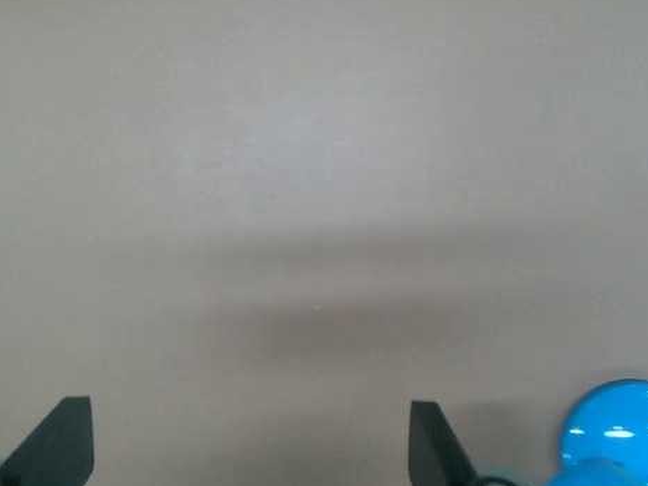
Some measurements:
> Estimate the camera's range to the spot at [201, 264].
Estimated at 535 mm.
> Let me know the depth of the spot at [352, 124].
The depth is 524 mm.
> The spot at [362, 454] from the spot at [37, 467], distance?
About 486 mm.
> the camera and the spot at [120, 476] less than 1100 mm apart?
Yep.
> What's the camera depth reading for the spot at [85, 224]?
527 mm or so.
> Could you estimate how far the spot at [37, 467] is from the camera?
Looks like 115 mm.
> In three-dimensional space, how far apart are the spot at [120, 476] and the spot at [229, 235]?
Just about 277 mm.
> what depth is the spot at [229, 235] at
It's about 532 mm away.
